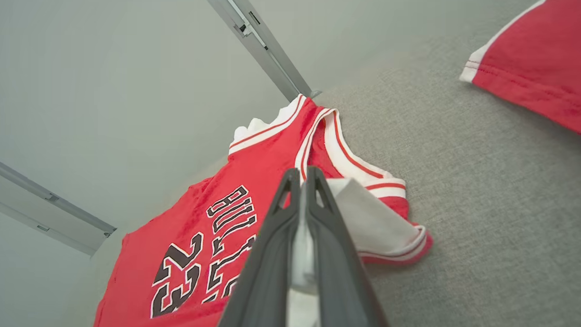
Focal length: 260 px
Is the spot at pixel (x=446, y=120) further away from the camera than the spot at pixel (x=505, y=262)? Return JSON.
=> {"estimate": true}
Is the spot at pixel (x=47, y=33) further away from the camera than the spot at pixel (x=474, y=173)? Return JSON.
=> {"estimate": true}
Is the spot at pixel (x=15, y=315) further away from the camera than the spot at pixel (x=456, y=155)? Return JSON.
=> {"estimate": true}
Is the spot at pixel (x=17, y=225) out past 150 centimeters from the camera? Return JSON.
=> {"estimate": false}
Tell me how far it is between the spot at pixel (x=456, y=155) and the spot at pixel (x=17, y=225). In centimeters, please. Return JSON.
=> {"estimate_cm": 122.9}
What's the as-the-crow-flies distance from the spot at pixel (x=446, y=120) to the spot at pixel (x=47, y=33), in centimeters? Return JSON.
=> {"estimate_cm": 83.0}
